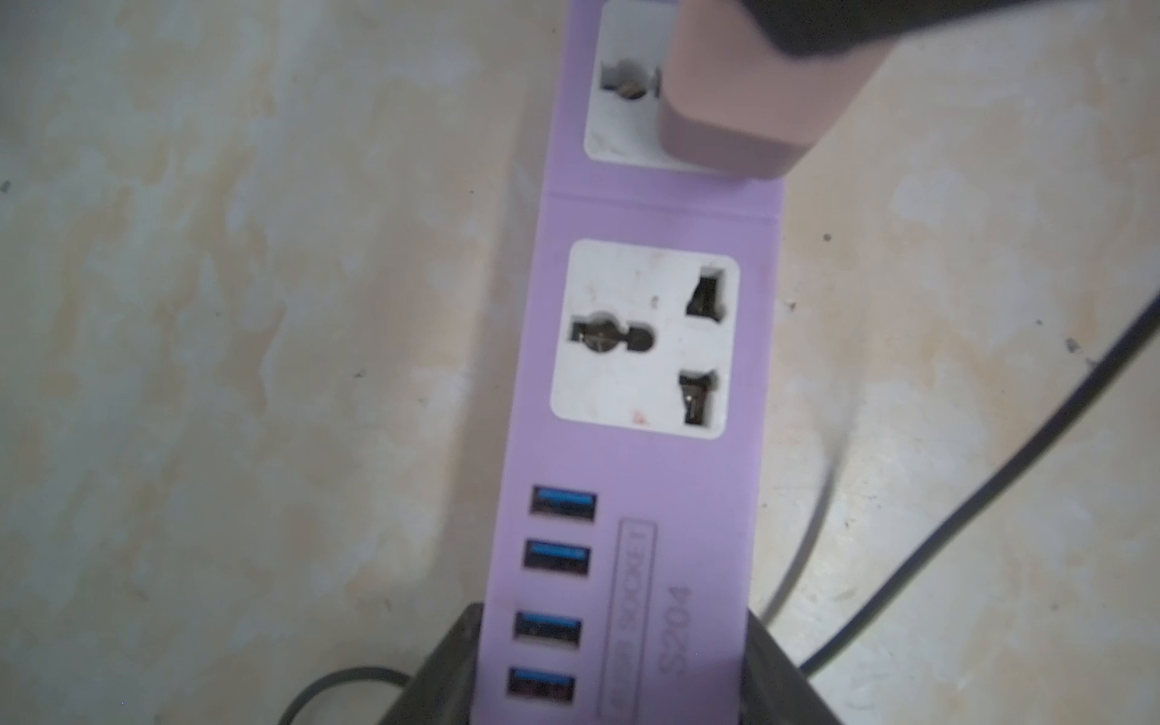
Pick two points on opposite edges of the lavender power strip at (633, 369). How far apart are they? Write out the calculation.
True size ~ 4.4 cm
Edge pixels: (519, 356), (766, 384)
Size in the image = sqrt((766 - 519)**2 + (384 - 356)**2) = 249 px
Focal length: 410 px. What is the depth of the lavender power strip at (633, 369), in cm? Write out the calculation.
Depth = focal length * true size / size in the image = 410 * 4.4 / 249 = 7.2 cm
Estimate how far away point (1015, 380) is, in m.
0.10
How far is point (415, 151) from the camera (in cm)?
10.5
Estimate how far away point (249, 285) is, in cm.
10.3
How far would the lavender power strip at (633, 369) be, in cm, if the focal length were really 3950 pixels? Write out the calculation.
Depth = focal length * true size / size in the image = 3950 * 4.4 / 249 = 69.8 cm
